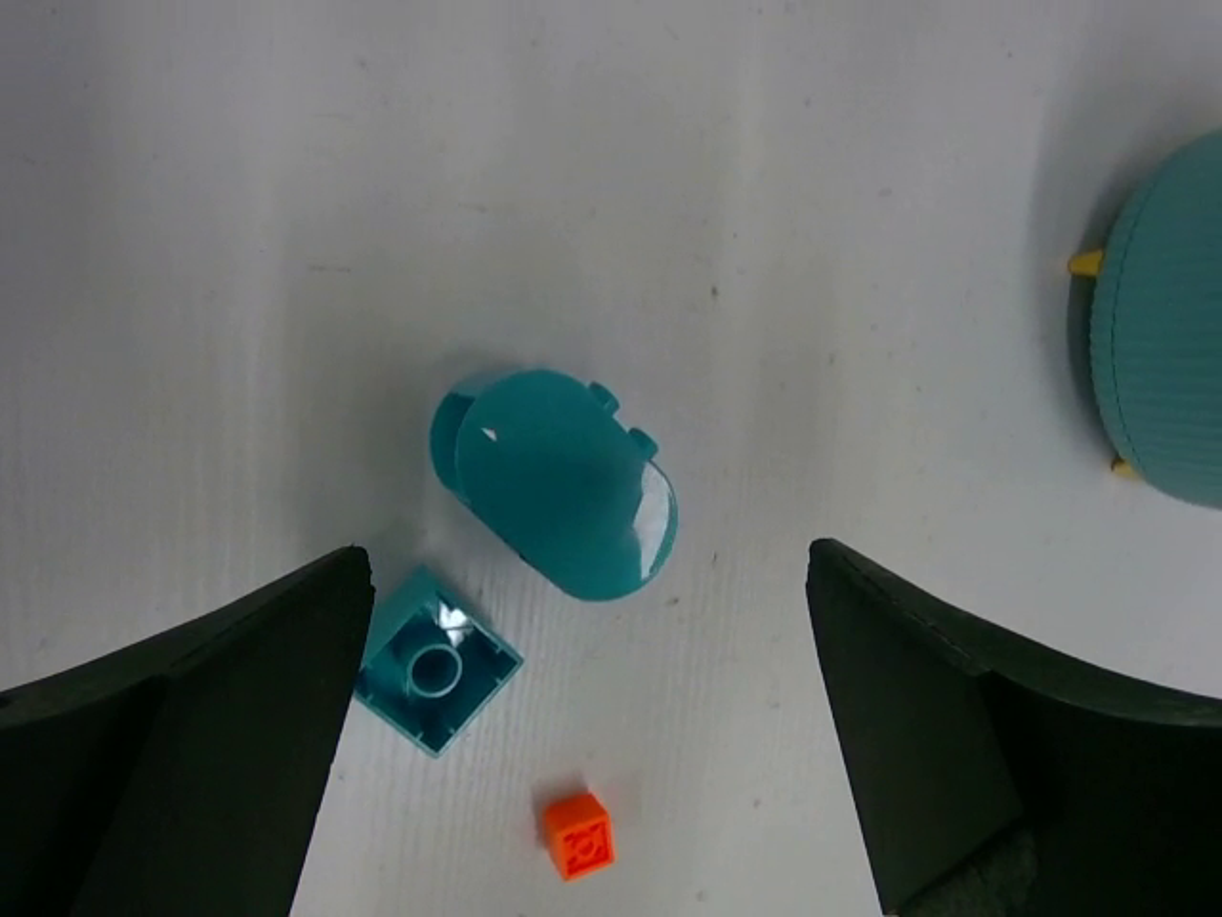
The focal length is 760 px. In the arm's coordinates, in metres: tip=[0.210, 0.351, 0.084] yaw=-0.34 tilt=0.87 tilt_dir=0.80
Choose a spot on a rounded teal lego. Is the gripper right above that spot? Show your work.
Rounded teal lego: pixel (531, 449)
Where the gripper would land: (538, 536)
Error right in the picture ≈ -0.001 m
Error up in the picture ≈ 0.020 m
Picture right, in the arm's axes = (cos(yaw), sin(yaw)) = (cos(-0.34), sin(-0.34)) = (0.943, -0.333)
Picture up, in the arm's axes = (-sin(yaw), cos(yaw)) = (0.333, 0.943)
Move = error right · picture right + error up · picture up = -0.001 · (0.943, -0.333) + 0.020 · (0.333, 0.943) = (0.006, 0.019) m
New position = tip + move = (0.210, 0.351) + (0.006, 0.019) = (0.216, 0.370) m
Distance to move = √(0.006² + 0.019²) = 0.01992 m
Lined up (within 0.02 m)? 0.01992 < 0.02, so yes
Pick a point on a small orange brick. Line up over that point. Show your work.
Small orange brick: pixel (575, 822)
Where the gripper would land: (538, 536)
Error right in the picture ≈ 0.017 m
Error up in the picture ≈ -0.088 m
Picture right, in the arm's axes = (cos(yaw), sin(yaw)) = (cos(-0.34), sin(-0.34)) = (0.943, -0.333)
Picture up, in the arm's axes = (-sin(yaw), cos(yaw)) = (0.333, 0.943)
Move = error right · picture right + error up · picture up = 0.017 · (0.943, -0.333) + (-0.088) · (0.333, 0.943) = (-0.013, -0.089) m
New position = tip + move = (0.210, 0.351) + (-0.013, -0.089) = (0.197, 0.262) m
Distance to move = √((-0.013)² + (-0.089)²) = 0.090 m
Lined up already (within 0.02 m)? 0.090 ≥ 0.02, so no
